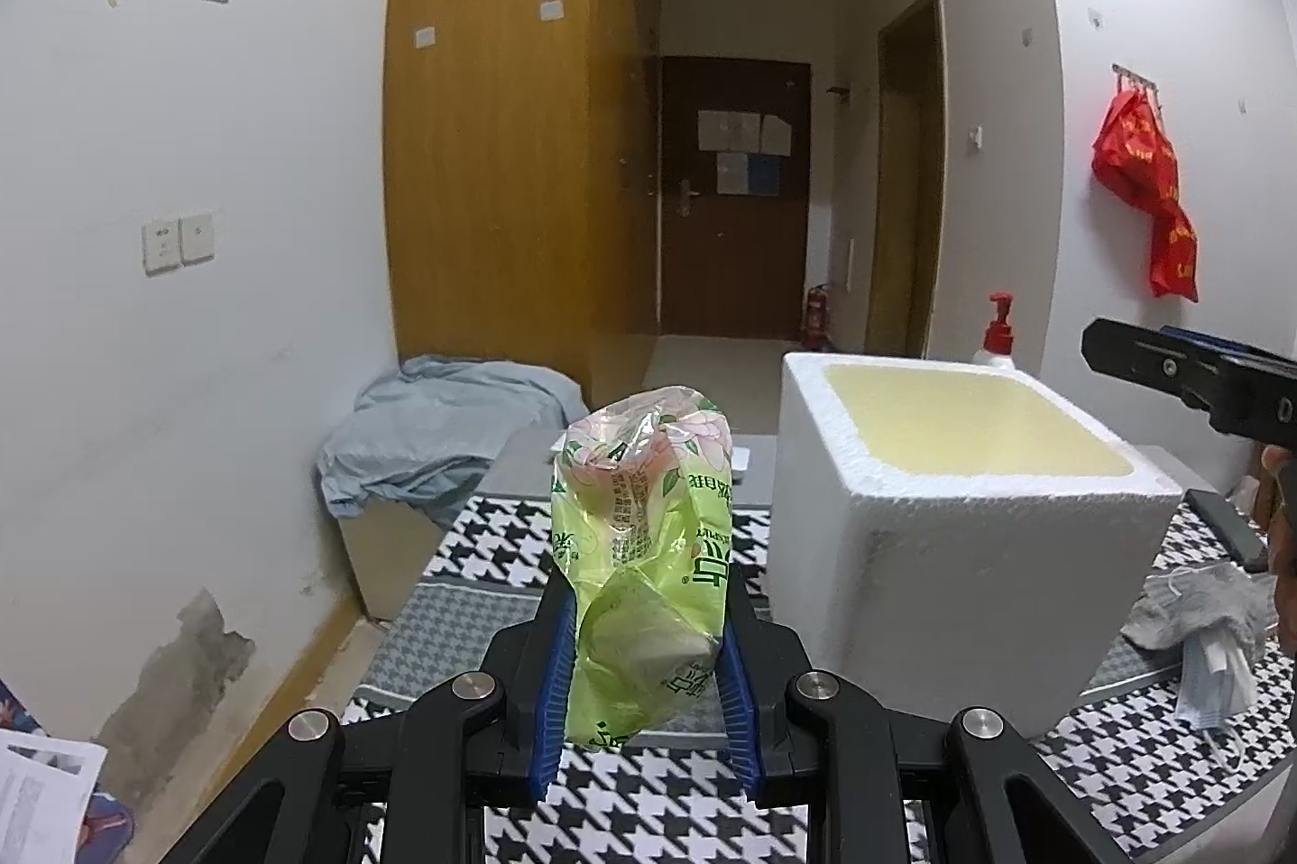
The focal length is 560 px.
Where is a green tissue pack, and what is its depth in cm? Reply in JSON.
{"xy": [644, 531], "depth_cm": 11.6}
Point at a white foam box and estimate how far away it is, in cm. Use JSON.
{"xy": [955, 531], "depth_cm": 17.2}
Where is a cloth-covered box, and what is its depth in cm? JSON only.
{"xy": [432, 459], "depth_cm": 109.9}
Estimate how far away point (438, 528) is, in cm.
112.6
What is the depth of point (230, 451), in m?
0.861
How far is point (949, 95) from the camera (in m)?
1.609
